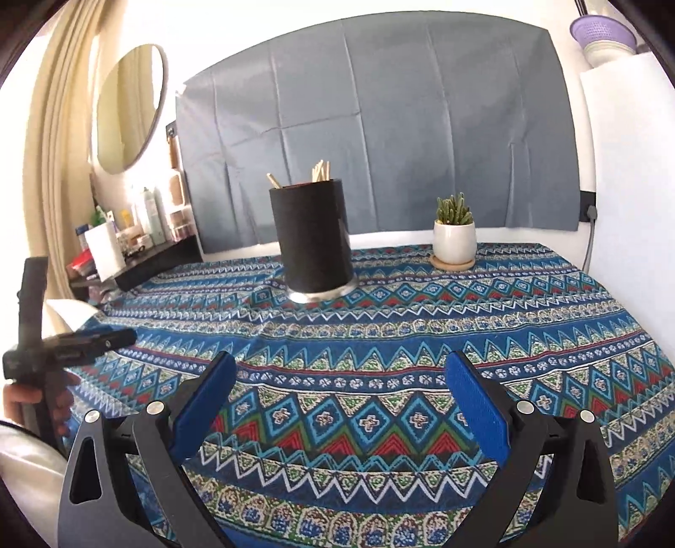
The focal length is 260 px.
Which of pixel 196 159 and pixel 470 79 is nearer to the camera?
pixel 470 79

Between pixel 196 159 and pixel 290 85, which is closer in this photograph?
pixel 290 85

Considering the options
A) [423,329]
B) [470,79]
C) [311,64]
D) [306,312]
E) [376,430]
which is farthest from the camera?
[311,64]

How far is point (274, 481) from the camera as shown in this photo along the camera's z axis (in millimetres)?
131

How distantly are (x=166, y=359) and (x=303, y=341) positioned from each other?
0.184m

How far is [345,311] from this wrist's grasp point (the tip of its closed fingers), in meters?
0.196

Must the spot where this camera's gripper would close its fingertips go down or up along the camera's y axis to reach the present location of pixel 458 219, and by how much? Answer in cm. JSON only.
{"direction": "up", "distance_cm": 13.6}

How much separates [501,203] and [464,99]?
270 mm

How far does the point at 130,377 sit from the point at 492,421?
14.39 inches

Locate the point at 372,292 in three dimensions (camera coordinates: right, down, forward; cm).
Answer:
(5.2, 1.7, 36.9)

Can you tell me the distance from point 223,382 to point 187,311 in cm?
36.6

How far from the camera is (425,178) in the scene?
0.553 metres

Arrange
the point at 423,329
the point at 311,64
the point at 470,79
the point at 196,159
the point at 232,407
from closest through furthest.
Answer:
the point at 232,407 < the point at 423,329 < the point at 470,79 < the point at 311,64 < the point at 196,159

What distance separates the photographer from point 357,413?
18.3 centimetres

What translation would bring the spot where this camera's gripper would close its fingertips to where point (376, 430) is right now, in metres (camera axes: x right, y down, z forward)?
(0.028, 0.072, 0.036)

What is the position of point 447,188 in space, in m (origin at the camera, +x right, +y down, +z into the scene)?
(0.264, -0.219, 0.549)

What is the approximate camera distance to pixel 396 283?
0.380 m

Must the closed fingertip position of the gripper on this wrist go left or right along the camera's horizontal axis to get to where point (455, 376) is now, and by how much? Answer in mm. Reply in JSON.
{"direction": "right", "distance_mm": 50}

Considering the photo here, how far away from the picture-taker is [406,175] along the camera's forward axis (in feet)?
1.841

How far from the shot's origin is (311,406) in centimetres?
19.6

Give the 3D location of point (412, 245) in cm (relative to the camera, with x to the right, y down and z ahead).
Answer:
(15.9, -7.3, 52.3)

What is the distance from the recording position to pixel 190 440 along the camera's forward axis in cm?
6.1

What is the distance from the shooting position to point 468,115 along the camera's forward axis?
1.505ft

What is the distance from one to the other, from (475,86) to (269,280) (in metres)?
0.643

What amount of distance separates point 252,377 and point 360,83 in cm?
63.6

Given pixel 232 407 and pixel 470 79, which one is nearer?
pixel 232 407

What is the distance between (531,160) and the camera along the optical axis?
0.455m
